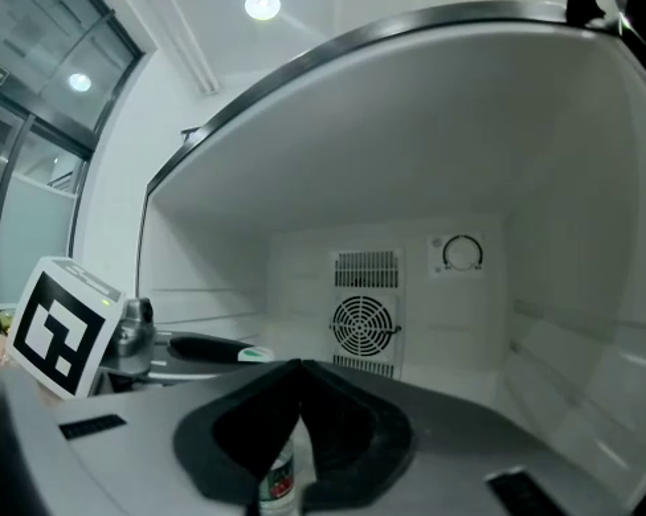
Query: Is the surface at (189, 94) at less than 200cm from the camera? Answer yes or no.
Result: No.
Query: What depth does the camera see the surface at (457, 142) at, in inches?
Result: That's 4.2in.
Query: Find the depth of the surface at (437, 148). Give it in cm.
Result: It's roughly 11.5cm from the lens.
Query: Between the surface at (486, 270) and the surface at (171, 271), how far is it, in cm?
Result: It comes to 36.2cm.
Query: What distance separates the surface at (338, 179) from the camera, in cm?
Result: Approximately 15.9cm.
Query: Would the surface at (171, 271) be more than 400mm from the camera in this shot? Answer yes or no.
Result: No.
